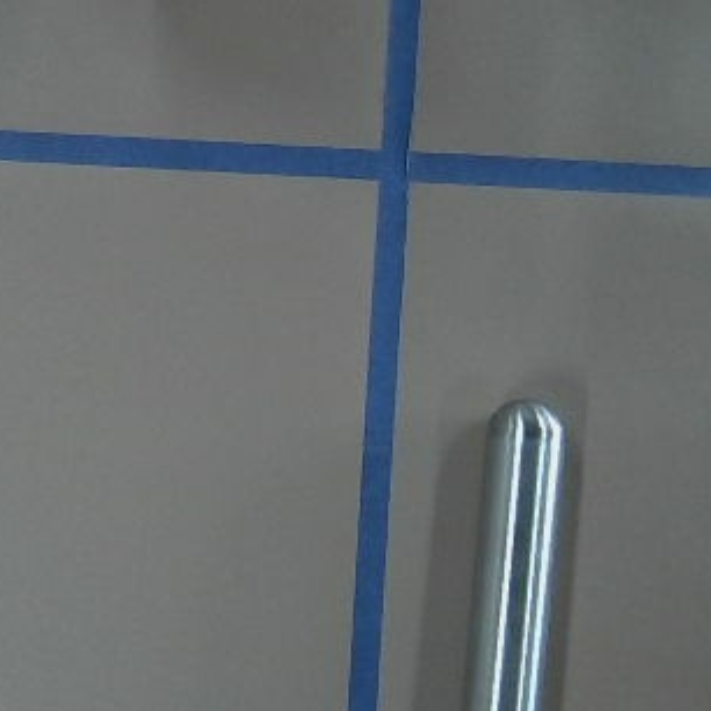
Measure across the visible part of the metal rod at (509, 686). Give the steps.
Physical span ≈ 2.2 cm
Endpoints: (468, 682), (539, 689)
Apparent span = sqrt((539 - 468)^2 + (689 - 682)^2) = 71 px
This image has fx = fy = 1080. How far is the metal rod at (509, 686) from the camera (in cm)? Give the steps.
Depth = focal length * physical span / apparent span = 1080 * 2.2 / 71 = 33.5 cm
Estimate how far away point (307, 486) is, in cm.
35.6
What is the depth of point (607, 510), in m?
0.356
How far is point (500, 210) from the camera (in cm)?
35.1
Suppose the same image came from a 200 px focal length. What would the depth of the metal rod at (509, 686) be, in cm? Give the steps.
Depth = focal length * physical span / apparent span = 200 * 2.2 / 71 = 6.2 cm
